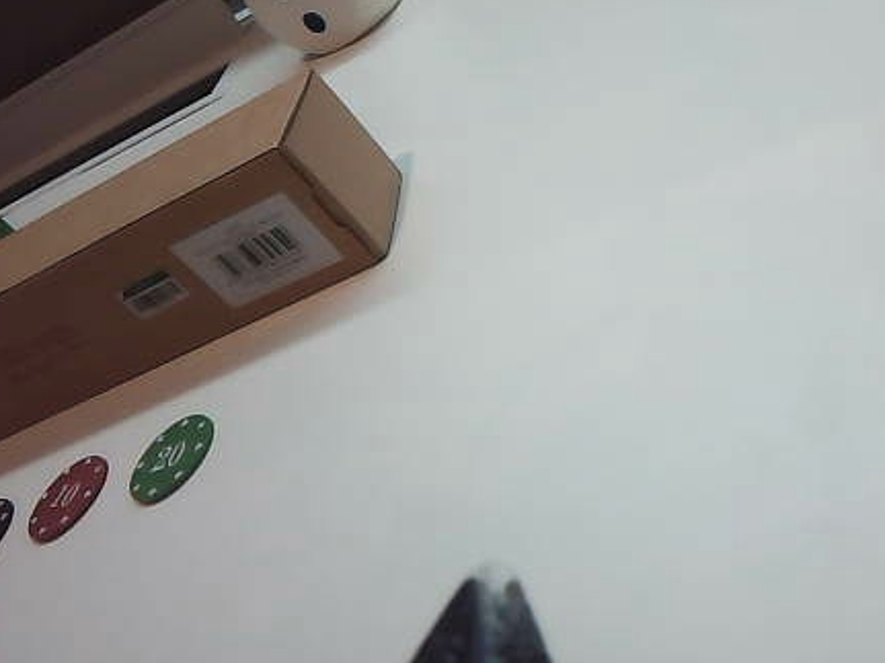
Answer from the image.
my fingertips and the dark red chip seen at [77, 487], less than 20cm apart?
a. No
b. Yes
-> a
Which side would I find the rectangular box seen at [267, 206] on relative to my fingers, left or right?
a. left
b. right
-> a
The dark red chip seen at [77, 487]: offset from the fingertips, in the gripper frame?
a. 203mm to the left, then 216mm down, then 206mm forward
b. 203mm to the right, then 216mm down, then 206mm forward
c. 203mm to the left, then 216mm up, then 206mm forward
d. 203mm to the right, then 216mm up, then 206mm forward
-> a
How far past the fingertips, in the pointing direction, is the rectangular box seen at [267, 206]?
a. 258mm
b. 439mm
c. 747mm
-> a
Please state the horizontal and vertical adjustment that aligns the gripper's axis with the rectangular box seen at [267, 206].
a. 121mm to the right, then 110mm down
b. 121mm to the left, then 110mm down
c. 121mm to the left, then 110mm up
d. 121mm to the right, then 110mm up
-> b
